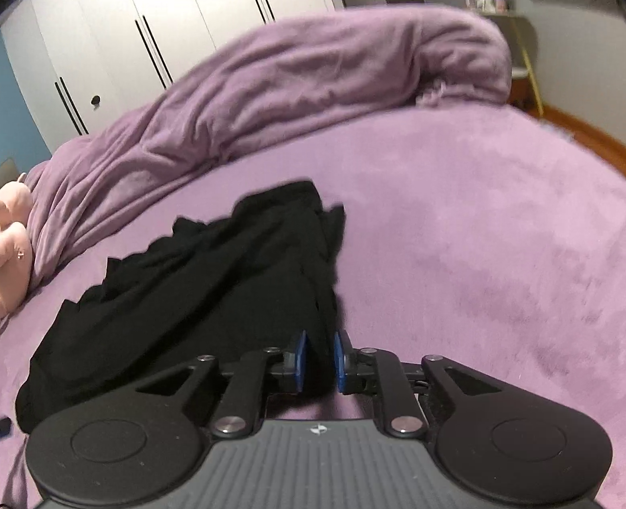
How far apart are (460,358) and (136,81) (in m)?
2.41

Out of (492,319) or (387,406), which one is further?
(492,319)

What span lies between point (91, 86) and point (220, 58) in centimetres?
198.0

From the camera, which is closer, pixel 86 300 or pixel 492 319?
pixel 492 319

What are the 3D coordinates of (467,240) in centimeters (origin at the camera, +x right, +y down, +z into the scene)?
(11.9, -1.2, 21.2)

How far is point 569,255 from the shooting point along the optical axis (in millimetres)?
159

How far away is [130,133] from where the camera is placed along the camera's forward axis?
1.891 feet

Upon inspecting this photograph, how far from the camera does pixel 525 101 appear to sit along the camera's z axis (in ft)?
4.47

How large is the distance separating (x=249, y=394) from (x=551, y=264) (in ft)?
0.68

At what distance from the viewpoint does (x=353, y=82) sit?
48.3 centimetres

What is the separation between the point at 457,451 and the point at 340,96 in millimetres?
564

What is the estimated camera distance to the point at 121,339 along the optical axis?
230 millimetres

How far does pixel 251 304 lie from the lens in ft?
0.72

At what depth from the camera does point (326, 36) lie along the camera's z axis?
1.540 ft

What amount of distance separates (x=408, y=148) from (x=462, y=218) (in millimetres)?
166

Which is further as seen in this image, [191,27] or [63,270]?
[191,27]

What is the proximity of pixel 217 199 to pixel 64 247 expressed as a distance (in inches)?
19.82

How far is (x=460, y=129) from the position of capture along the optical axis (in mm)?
363

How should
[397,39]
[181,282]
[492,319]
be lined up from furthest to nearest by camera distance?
[397,39] → [181,282] → [492,319]

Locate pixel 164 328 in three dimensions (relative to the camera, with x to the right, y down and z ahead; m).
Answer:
(-0.123, 0.059, 0.222)

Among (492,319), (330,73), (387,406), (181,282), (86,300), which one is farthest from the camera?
(330,73)

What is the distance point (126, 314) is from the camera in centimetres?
25.6

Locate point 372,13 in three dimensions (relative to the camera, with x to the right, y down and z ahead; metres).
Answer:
(0.112, -0.471, 0.440)
